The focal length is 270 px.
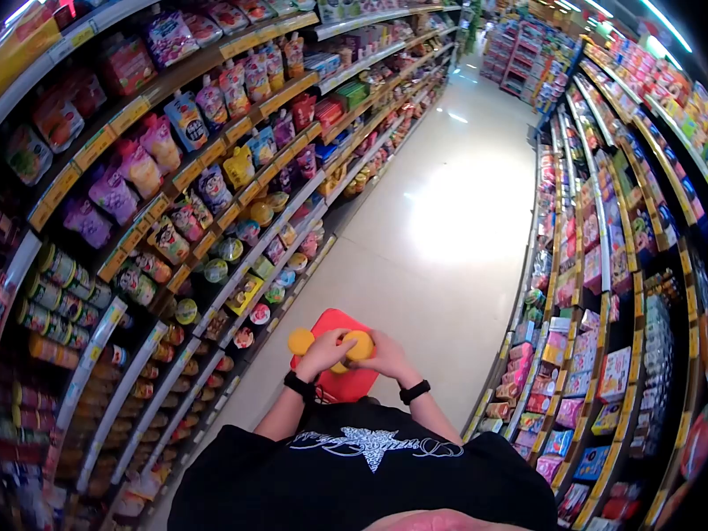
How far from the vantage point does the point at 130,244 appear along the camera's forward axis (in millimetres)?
439

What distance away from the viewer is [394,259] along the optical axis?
7.344 feet

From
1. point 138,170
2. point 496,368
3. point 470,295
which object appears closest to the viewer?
point 138,170

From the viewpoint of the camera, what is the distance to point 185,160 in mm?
526

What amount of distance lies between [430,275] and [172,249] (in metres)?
1.782

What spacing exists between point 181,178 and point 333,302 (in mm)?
1725

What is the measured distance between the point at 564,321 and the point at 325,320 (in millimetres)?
1231

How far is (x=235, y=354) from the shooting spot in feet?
3.964

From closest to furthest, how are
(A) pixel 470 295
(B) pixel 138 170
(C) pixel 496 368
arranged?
1. (B) pixel 138 170
2. (C) pixel 496 368
3. (A) pixel 470 295

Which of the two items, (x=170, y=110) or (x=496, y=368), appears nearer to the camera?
(x=170, y=110)

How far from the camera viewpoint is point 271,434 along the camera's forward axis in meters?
0.357

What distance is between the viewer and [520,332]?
1324mm

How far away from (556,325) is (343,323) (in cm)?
111.7

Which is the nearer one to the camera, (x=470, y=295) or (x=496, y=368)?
(x=496, y=368)

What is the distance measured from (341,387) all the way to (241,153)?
866 mm

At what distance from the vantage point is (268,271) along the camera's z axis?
116.4cm

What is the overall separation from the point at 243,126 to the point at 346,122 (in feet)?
2.117

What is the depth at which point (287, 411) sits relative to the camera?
38.5 centimetres

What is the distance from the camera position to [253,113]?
62.0cm

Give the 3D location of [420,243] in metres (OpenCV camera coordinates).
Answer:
(0.604, -0.195, 2.396)

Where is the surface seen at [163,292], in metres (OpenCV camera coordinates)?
(-0.526, 0.076, 0.617)

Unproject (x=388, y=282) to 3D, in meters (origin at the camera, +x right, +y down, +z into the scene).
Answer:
(0.269, 0.136, 2.135)
